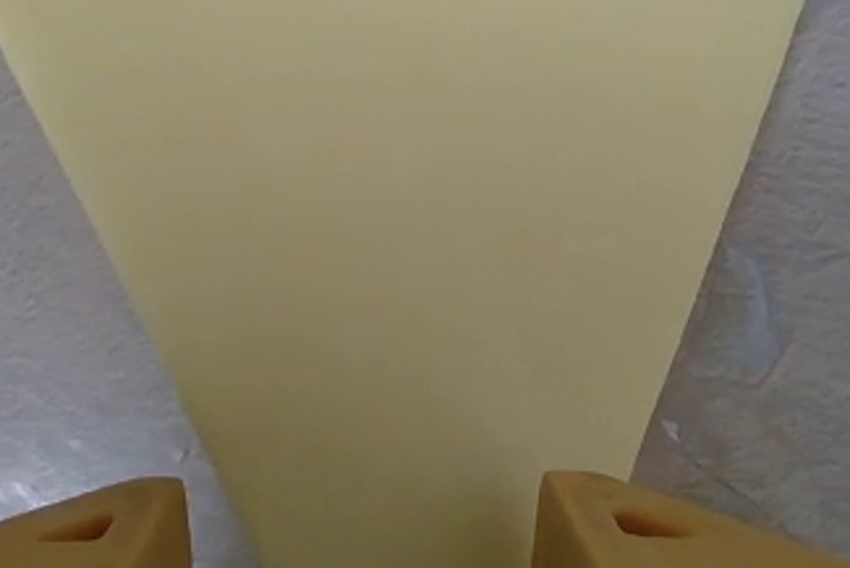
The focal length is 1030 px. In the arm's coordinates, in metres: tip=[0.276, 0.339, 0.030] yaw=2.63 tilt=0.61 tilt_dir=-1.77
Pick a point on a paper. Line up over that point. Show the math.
Paper: at (417, 132)
Where the gripper would land: (397, 486)
Error right in the picture ≈ 0.003 m
Error up in the picture ≈ 0.037 m
Picture right, in the arm's axes = (cos(yaw), sin(yaw)) = (cos(2.63), sin(2.63)) = (-0.872, 0.490)
Picture up, in the arm's axes = (-sin(yaw), cos(yaw)) = (-0.490, -0.872)
Move = error right · picture right + error up · picture up = 0.003 · (-0.872, 0.490) + 0.037 · (-0.490, -0.872) = (-0.021, -0.031) m
Target = tip + move = (0.276, 0.339) + (-0.021, -0.031) = (0.255, 0.308) m
Distance to move = √((-0.021)² + (-0.031)²) = 0.037 m
Lined up before moving (within 0.02 m)? 0.037 ≥ 0.02, so no
